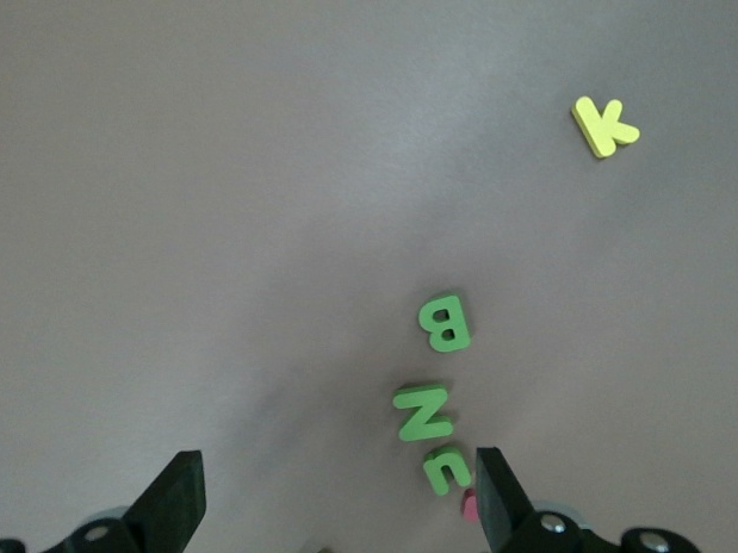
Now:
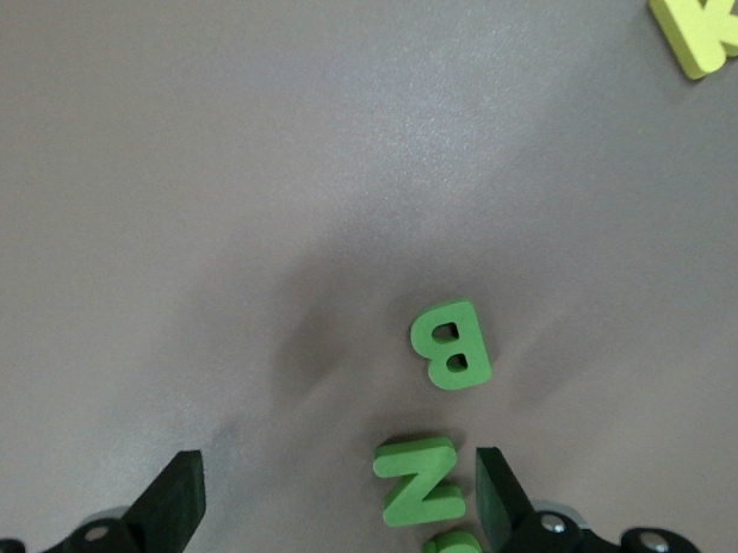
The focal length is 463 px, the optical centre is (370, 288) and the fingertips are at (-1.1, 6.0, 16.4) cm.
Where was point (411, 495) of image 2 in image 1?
[418, 420]
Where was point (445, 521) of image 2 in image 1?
[439, 438]
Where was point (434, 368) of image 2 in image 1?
[433, 338]
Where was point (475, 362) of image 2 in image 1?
[459, 335]
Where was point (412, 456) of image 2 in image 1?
[418, 394]
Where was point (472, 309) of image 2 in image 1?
[458, 301]
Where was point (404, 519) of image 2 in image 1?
[413, 436]
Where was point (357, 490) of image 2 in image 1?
[381, 418]
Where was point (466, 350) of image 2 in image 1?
[454, 327]
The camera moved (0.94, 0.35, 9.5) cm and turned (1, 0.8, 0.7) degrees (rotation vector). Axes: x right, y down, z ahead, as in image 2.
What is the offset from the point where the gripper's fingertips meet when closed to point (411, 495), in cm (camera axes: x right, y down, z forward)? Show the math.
Match in image 1: (418, 420)
Lens distortion: small
With the camera's turn undone = (418, 420) rotated by (-1, -0.8, -0.7) degrees = (413, 428)
Parallax in y = 428 − 495 = -67 px
Pixels from centre = 428 − 288 = 140 px
Depth = (focal length × move down − pixels from centre × move ahead) ÷ parallax = (463 × 0.35 − 140 × 9.5) ÷ (-67) = (162.05 − 1330) ÷ (-67) = -1167.95 ÷ (-67) = 17.4 cm
Right of the camera = (x − centre x) × depth ÷ focal length = (411 − 370) × 17.4 ÷ 463 = 1.5 cm
Down from the camera = (y − centre y) × depth ÷ focal length = (495 − 288) × 17.4 ÷ 463 = 7.8 cm
Offset = (right, down, depth) − fingertips = (1.5, 7.8, 17.4) − (-1.1, 6.0, 16.4) = (2.6, 1.8, 1.0) cm
If I closed now, would that point be between the fingertips? no
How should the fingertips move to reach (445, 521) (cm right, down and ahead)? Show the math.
Match in image 1: (439, 438)
Lens distortion: small
With the camera's turn undone = (439, 438) rotated by (-1, -0.8, -0.7) degrees = (435, 446)
Parallax in y = 446 − 521 = -75 px
Pixels from centre = 446 − 288 = 158 px
Depth = (focal length × move down − pixels from centre × move ahead) ÷ parallax = (463 × 0.35 − 158 × 9.5) ÷ (-75) = (162.05 − 1501) ÷ (-75) = -1338.95 ÷ (-75) = 17.9 cm
Right of the camera = (x − centre x) × depth ÷ focal length = (445 − 370) × 17.9 ÷ 463 = 2.9 cm
Down from the camera = (y − centre y) × depth ÷ focal length = (521 − 288) × 17.9 ÷ 463 = 9.0 cm
Offset = (right, down, depth) − fingertips = (2.9, 9.0, 17.9) − (-1.1, 6.0, 16.4) = (4.0, 3.0, 1.5) cm
If I closed now, would that point be between the fingertips? no
